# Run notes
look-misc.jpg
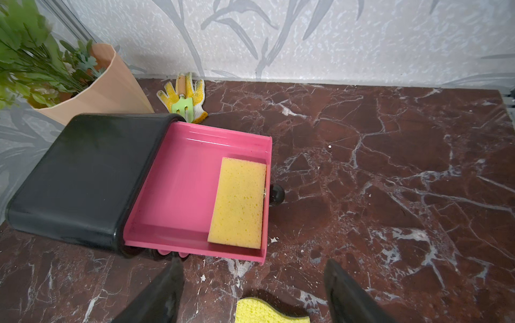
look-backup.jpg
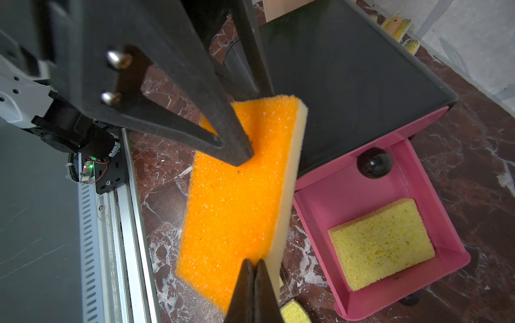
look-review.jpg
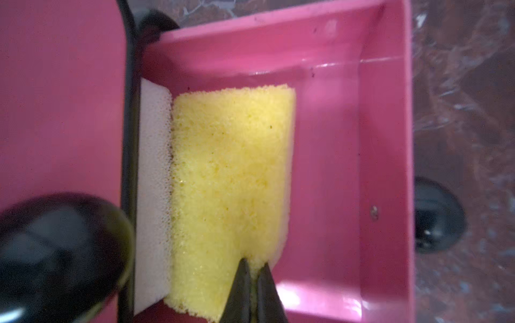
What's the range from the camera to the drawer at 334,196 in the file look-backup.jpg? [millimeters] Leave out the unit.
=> 264
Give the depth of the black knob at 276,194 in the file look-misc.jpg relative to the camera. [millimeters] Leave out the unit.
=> 263
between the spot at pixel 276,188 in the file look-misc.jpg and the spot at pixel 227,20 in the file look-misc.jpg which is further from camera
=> spot at pixel 227,20 in the file look-misc.jpg
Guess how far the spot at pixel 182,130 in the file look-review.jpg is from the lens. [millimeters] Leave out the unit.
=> 109
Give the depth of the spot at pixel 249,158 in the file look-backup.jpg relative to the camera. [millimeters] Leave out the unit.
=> 95
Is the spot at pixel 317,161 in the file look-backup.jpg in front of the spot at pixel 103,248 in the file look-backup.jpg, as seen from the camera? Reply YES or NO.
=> YES
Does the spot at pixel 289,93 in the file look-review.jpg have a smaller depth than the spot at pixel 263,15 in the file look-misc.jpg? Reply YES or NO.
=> YES
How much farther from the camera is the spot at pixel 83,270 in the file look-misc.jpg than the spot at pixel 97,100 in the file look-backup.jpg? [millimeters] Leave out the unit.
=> 299
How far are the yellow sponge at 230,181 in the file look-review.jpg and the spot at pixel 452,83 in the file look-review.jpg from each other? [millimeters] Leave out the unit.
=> 131
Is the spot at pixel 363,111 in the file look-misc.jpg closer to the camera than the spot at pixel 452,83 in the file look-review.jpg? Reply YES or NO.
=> NO
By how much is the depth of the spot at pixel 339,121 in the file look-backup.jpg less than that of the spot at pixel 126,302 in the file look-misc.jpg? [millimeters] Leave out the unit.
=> 158
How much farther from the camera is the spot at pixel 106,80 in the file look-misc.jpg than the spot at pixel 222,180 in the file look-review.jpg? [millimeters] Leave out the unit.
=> 263
